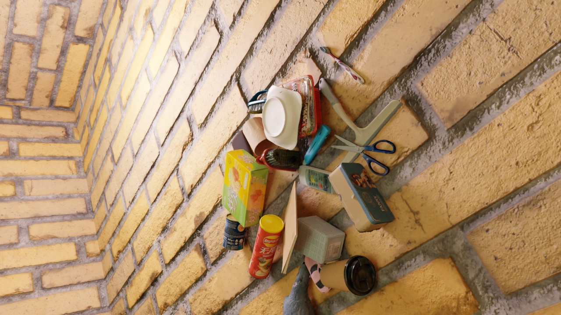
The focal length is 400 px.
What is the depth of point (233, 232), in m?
1.34
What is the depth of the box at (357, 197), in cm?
95.0
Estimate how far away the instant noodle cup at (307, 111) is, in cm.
113.0
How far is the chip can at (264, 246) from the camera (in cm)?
122.0
